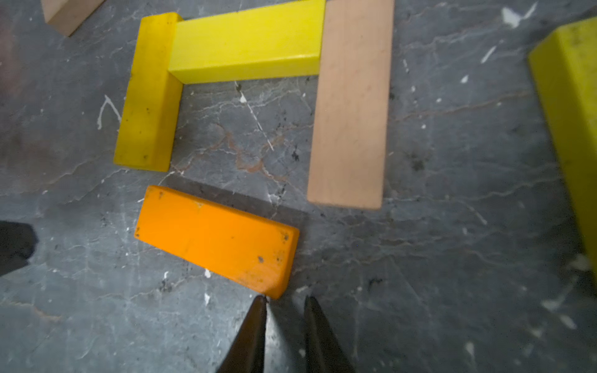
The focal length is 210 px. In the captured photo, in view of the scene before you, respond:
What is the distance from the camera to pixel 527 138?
0.08 m

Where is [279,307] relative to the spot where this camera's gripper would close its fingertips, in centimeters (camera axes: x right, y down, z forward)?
(-0.5, 0.4, 0.5)

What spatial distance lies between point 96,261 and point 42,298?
0.06 m

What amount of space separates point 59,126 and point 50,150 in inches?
0.75

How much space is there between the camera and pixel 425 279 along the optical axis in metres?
0.09

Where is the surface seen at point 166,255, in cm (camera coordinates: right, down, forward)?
(-7.0, 3.7, 12.2)

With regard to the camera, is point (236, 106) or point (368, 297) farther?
point (236, 106)

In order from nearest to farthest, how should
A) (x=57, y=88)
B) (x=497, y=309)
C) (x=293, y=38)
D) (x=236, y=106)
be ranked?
(x=497, y=309) → (x=293, y=38) → (x=236, y=106) → (x=57, y=88)

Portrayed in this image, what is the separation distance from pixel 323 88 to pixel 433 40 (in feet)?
0.18

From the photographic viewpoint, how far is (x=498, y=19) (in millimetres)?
90

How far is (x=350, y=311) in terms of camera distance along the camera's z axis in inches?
3.62

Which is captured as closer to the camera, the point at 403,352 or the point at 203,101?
the point at 403,352

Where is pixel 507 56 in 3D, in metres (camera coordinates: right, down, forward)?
(0.092, -0.051, 0.087)

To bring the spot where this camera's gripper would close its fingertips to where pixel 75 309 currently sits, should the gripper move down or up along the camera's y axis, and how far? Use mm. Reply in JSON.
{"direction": "down", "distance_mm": 25}

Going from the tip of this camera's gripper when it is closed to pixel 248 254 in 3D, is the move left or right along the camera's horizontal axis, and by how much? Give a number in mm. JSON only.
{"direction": "left", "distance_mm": 18}

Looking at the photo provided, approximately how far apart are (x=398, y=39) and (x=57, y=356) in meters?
0.27

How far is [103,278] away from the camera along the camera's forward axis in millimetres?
133

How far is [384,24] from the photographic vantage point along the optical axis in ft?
0.29

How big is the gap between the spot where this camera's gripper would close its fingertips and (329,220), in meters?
0.04

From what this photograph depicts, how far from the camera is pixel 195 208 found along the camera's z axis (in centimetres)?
10.3

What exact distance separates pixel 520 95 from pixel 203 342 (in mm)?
178

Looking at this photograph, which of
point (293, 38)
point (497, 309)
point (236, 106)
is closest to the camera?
point (497, 309)

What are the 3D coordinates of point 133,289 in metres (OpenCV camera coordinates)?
(-0.093, 0.058, 0.126)

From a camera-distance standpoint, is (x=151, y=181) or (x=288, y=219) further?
(x=151, y=181)

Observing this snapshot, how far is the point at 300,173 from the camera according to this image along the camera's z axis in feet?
0.35

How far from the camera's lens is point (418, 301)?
0.09m
